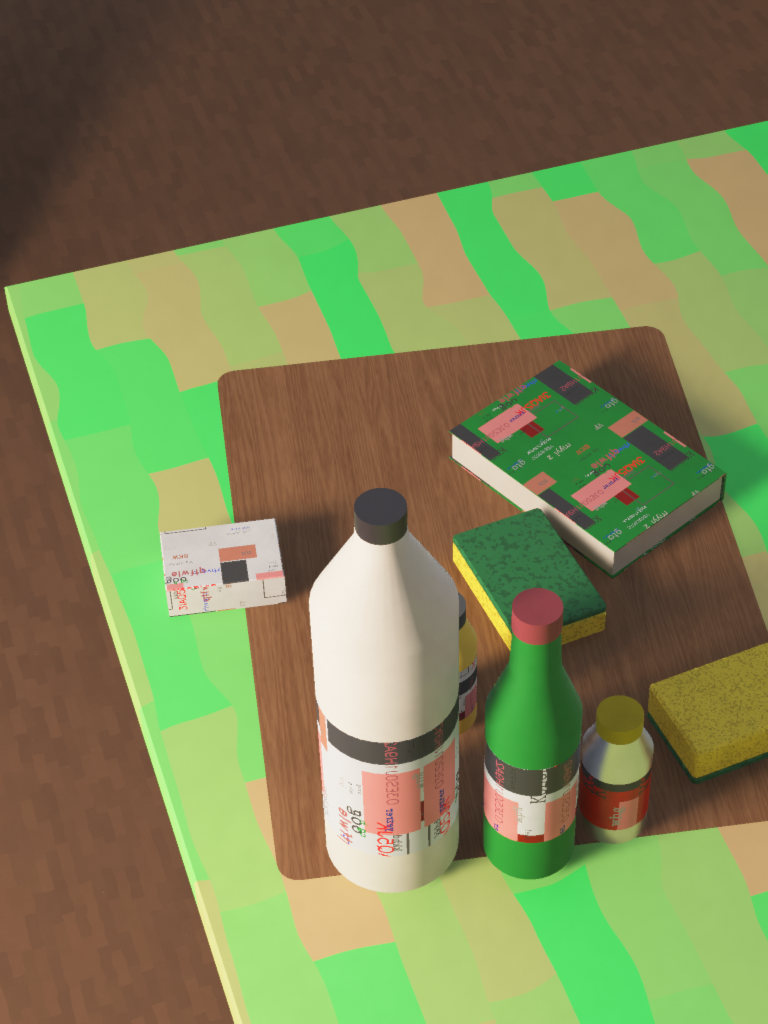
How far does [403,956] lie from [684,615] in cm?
35.2

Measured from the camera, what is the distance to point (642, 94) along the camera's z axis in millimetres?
3640

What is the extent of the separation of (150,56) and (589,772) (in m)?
2.595

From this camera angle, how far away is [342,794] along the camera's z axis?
53.54 inches

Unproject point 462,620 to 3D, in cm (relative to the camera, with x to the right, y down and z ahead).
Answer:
(5.2, 7.2, 144.0)

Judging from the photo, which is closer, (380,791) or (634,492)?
(380,791)

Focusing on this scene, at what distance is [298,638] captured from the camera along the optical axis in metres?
1.573

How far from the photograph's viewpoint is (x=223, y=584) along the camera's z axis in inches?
61.94

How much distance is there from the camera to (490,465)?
166.2 centimetres

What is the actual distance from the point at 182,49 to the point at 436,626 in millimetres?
2682

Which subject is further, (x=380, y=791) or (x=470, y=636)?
(x=470, y=636)

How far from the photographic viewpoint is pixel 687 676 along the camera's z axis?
1.495 metres

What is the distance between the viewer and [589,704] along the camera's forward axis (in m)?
1.523

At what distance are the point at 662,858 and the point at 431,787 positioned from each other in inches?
7.14

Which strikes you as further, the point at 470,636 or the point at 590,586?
the point at 590,586

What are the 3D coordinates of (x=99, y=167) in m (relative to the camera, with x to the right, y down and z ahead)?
(-0.461, -0.558, 3.533)

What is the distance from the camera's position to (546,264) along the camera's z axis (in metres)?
1.866
